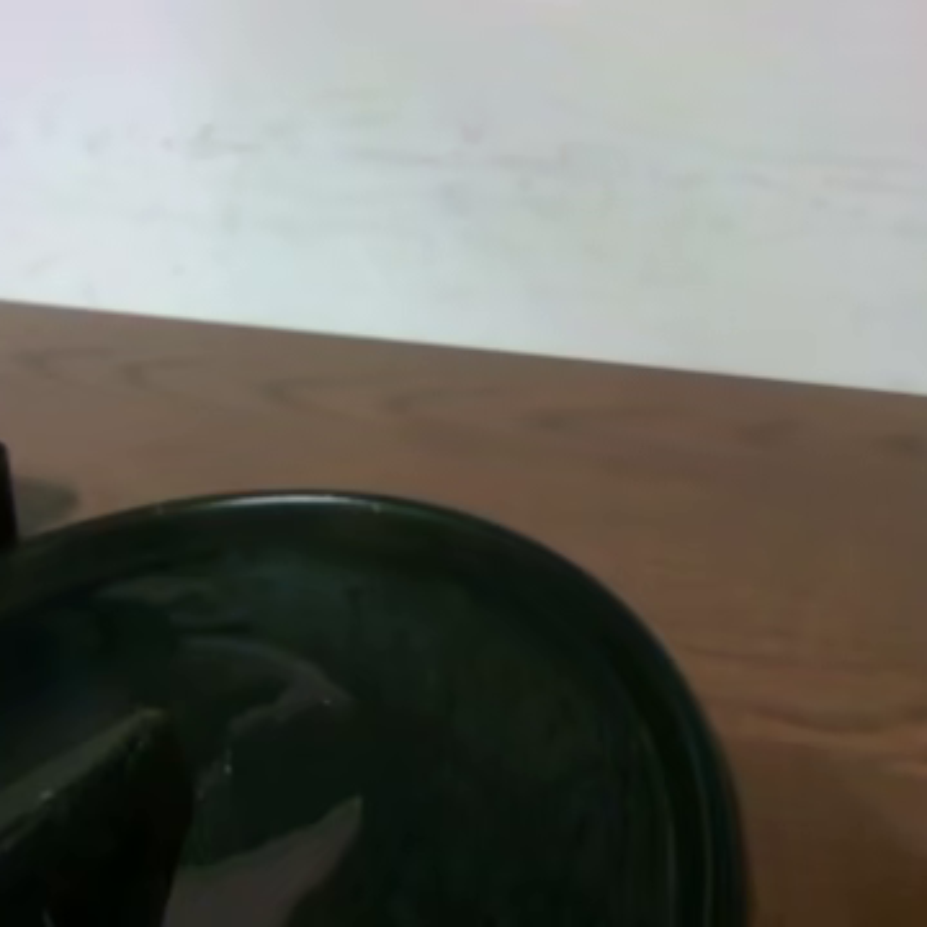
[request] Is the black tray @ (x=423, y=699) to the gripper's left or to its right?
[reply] left
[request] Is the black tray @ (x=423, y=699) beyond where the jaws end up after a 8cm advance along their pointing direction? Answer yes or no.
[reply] yes
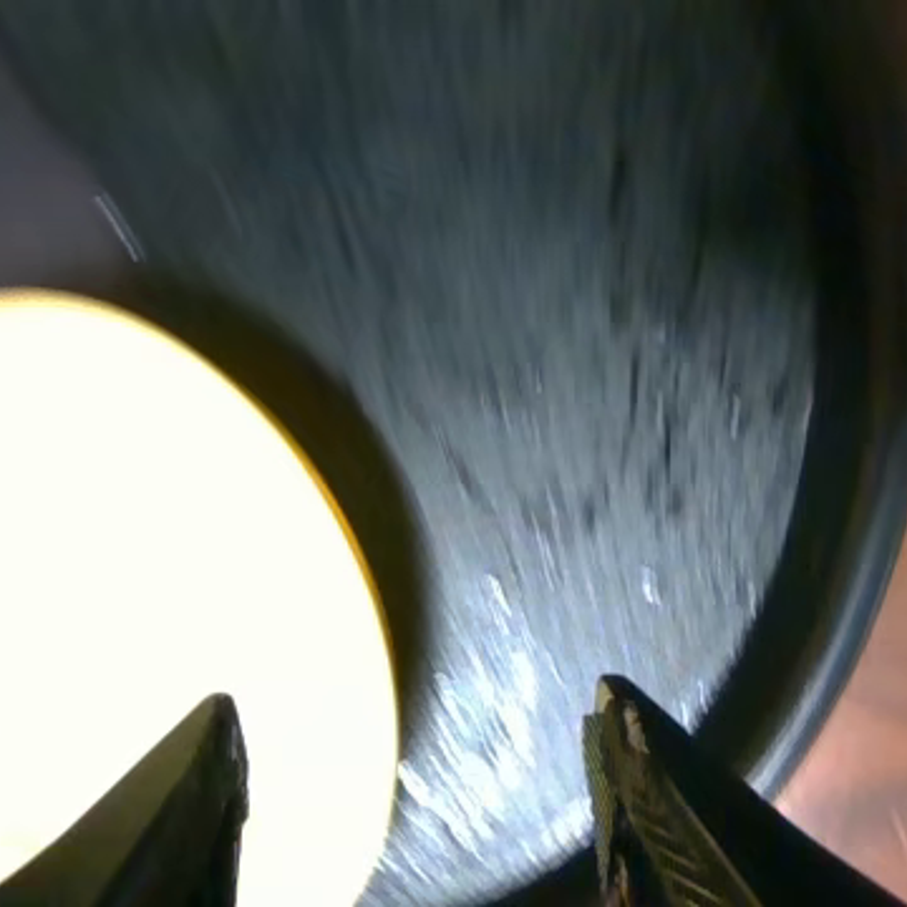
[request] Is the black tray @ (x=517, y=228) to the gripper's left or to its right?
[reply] right
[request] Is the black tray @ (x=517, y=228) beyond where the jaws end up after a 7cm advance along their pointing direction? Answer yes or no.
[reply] yes
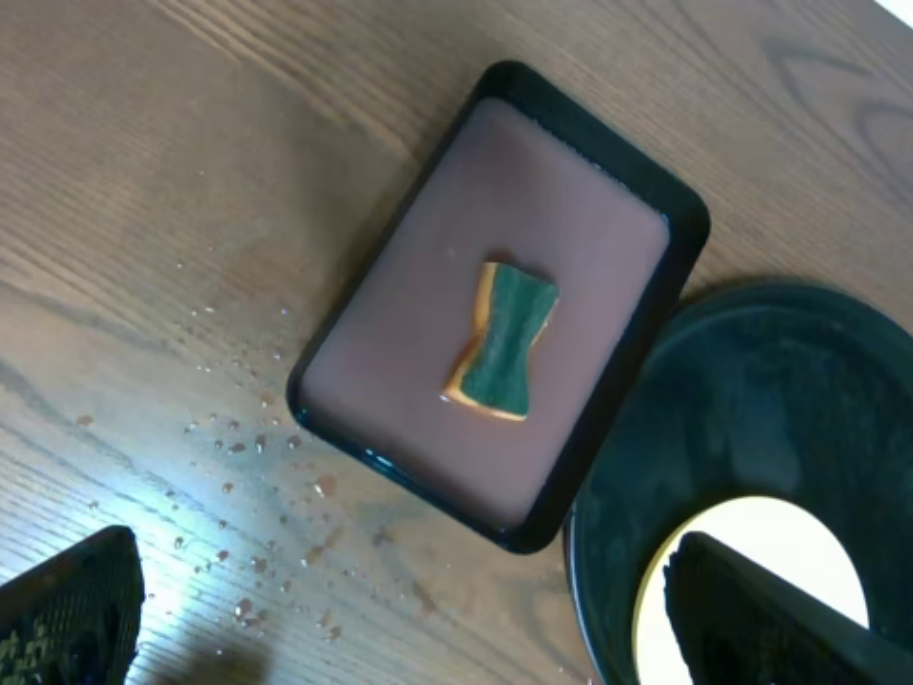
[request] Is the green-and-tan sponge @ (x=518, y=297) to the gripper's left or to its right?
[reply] right
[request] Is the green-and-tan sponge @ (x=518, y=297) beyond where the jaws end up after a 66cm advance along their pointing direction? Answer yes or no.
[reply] no
